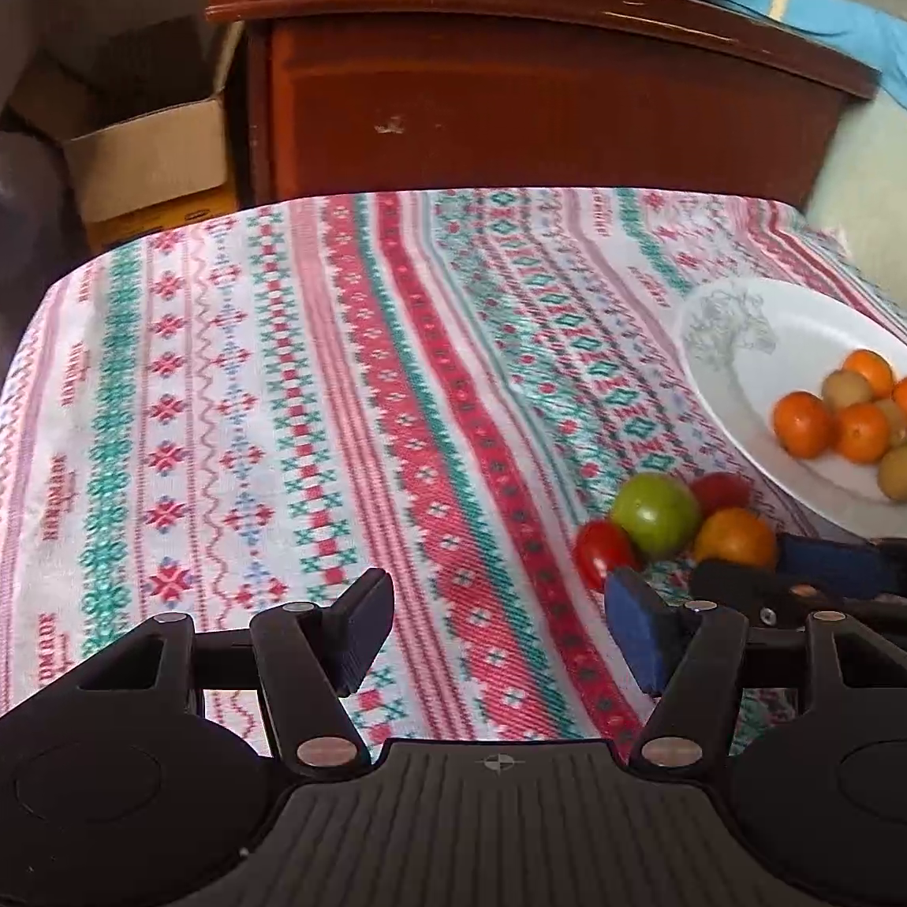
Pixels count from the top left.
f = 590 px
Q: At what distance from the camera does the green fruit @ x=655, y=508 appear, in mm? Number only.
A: 196
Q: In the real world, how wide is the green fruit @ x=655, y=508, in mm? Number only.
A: 31
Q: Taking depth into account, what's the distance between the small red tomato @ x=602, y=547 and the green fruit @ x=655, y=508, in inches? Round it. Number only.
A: 1
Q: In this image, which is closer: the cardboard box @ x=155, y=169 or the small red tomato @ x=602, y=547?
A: small red tomato
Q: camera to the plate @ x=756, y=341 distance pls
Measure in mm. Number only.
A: 309
